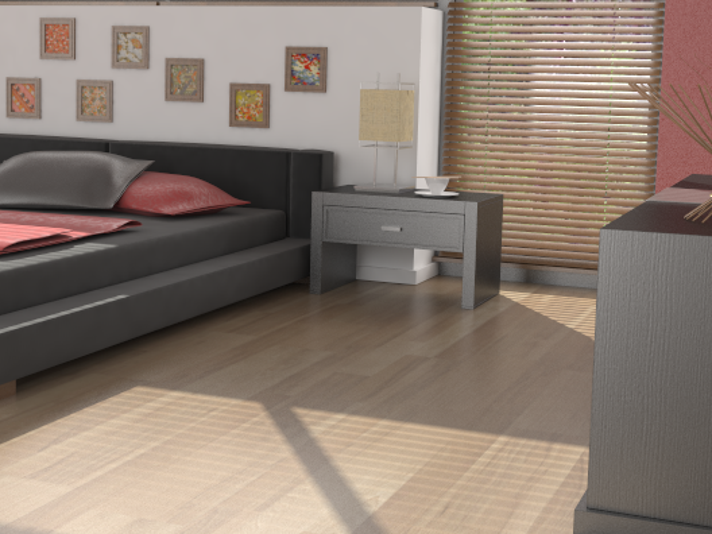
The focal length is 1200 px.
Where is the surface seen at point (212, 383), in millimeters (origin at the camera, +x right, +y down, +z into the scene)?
(-413, 334, 3457)

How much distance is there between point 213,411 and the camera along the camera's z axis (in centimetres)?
317

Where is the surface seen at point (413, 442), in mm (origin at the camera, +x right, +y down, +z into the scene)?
(140, 429, 2950)

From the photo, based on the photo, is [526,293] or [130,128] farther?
[130,128]

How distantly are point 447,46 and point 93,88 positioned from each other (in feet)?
5.63

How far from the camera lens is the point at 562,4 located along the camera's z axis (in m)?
5.11

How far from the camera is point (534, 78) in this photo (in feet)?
17.0

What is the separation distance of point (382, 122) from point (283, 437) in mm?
2180

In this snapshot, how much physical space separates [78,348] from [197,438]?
734 millimetres

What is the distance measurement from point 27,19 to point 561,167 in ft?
8.81

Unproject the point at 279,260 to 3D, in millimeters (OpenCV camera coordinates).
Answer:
(-303, -25, 4760)

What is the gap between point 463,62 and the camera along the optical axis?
5296mm

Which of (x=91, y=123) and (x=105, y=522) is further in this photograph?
(x=91, y=123)

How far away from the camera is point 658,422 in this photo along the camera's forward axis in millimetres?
2314

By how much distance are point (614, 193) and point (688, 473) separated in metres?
2.97

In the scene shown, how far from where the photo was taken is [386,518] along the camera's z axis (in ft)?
8.01

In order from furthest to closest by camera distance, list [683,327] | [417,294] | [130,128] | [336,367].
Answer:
[130,128]
[417,294]
[336,367]
[683,327]

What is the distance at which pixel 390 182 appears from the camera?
521cm

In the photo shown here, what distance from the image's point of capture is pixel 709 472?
2.29 meters

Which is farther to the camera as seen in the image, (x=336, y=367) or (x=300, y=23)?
(x=300, y=23)

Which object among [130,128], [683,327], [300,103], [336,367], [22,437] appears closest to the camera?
[683,327]

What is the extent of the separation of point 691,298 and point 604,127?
297 cm

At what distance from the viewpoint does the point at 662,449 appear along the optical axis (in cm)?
232
